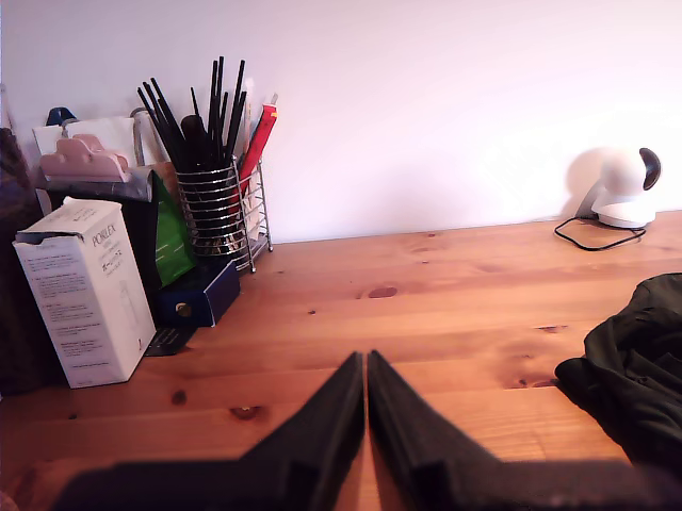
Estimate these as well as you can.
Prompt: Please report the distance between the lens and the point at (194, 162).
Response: 57.1 centimetres.

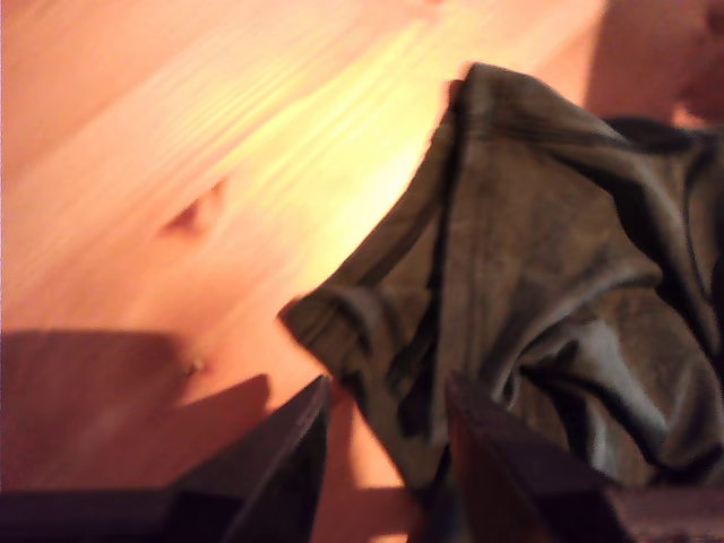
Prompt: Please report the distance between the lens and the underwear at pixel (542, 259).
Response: 19.2 centimetres.

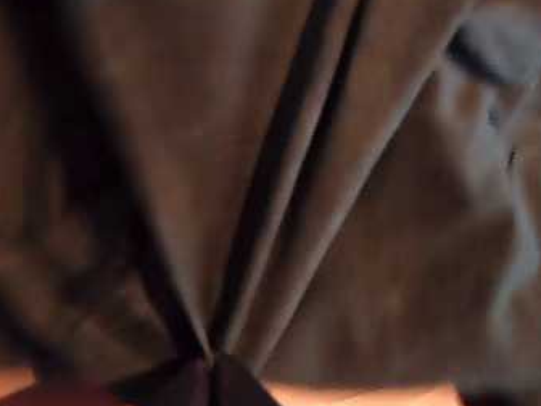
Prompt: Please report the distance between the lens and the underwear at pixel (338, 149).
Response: 17.6 centimetres.

